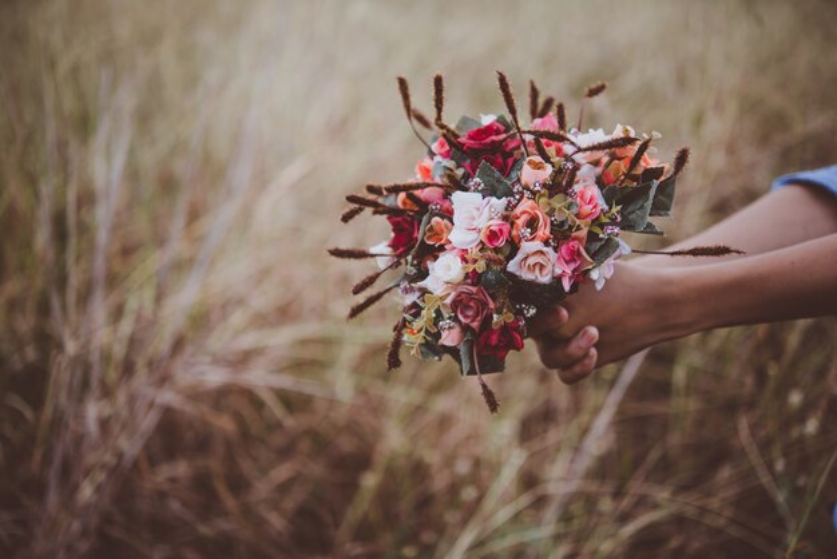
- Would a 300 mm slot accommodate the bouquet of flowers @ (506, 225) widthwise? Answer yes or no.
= yes
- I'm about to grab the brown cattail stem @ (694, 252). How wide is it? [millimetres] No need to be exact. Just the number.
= 6
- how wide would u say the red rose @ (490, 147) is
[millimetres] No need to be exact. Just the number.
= 40
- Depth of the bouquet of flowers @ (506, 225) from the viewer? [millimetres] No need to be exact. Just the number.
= 488
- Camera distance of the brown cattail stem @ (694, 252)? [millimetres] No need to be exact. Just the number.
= 492
